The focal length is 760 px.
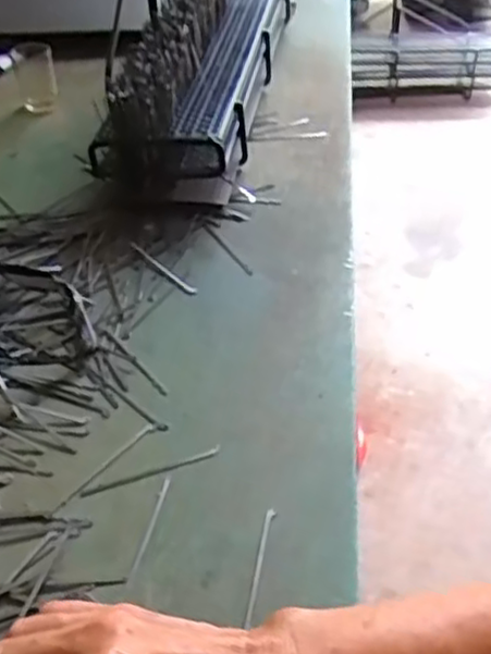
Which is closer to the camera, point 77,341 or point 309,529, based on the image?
point 309,529

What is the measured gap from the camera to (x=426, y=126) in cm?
236.7

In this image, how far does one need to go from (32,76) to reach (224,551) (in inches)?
33.57

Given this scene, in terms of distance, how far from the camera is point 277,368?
26.02 inches

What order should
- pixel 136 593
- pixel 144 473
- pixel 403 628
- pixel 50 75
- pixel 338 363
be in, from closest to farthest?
pixel 403 628 → pixel 136 593 → pixel 144 473 → pixel 338 363 → pixel 50 75

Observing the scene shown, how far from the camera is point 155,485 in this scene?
57.9 cm

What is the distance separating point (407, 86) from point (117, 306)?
6.260 feet

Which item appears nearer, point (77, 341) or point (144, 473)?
point (144, 473)

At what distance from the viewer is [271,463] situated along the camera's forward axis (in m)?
0.587

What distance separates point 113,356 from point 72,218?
23.7 cm

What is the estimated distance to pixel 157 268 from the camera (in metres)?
0.786

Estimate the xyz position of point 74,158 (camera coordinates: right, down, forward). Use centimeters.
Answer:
(-21.9, -21.6, 98.1)

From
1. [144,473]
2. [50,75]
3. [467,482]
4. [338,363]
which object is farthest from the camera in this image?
[467,482]

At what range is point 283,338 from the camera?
687 mm

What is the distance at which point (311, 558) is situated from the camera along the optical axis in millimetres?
519

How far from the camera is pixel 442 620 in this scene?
12.72 inches

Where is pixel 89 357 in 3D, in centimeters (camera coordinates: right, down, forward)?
(-14.1, 2.8, 68.9)

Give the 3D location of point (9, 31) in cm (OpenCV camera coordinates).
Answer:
(-39.8, -49.8, 129.2)

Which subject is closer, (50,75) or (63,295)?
(63,295)

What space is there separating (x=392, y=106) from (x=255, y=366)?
1.873m

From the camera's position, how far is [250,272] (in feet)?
2.556

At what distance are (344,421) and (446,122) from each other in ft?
6.559

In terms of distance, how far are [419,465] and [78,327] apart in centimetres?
81.5
